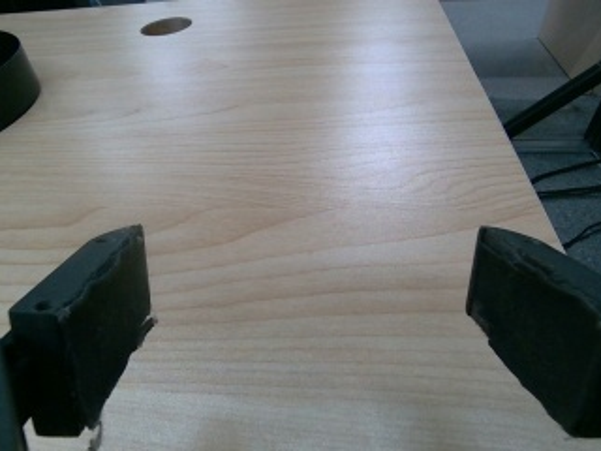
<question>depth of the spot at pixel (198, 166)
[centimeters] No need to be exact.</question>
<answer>approximately 21 cm</answer>
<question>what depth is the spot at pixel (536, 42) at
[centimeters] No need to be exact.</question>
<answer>approximately 184 cm</answer>
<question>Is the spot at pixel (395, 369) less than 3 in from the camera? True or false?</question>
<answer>false</answer>
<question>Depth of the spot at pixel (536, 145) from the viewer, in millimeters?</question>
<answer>approximately 1371 mm</answer>
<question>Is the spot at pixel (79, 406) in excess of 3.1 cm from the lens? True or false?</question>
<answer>true</answer>
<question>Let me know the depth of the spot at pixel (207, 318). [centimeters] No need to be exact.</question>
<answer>approximately 14 cm</answer>
